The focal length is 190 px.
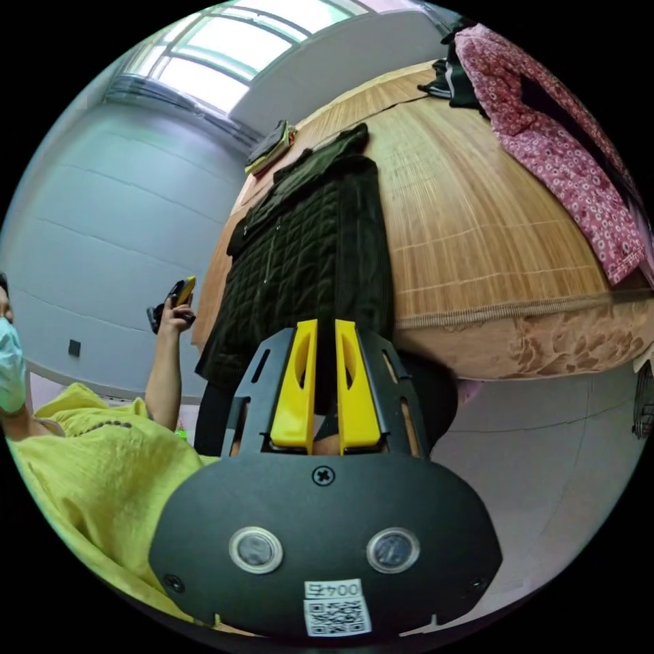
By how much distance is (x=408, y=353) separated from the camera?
211 millimetres

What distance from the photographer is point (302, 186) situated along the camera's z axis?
357 mm

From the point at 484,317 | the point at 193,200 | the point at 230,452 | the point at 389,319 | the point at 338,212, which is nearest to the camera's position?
the point at 230,452

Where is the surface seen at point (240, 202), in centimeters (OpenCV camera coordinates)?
(-46.5, -68.0, 78.6)

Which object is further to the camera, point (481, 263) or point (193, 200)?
point (193, 200)

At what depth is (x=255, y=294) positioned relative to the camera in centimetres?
38.8

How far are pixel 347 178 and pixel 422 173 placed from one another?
0.14 meters

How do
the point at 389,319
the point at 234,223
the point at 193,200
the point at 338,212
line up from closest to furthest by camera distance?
1. the point at 389,319
2. the point at 338,212
3. the point at 234,223
4. the point at 193,200

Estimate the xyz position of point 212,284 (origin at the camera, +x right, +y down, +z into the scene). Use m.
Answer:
(-0.465, -0.197, 0.656)

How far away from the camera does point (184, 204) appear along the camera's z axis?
102.0cm

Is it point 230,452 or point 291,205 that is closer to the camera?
point 230,452

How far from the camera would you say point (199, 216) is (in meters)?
1.13

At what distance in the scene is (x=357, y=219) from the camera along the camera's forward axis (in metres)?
0.26

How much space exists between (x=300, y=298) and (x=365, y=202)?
0.598 ft

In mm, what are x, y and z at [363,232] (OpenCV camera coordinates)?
(47, -141, 241)

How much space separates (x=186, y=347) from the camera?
109.2cm

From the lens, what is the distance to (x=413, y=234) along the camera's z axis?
20.5 cm

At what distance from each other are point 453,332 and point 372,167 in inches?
12.50

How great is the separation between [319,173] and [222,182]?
1.67 m

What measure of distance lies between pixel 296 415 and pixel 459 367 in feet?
0.66

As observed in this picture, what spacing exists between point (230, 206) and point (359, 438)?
1.96m

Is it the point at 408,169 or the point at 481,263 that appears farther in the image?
the point at 408,169

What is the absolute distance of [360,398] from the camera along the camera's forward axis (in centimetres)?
7.3
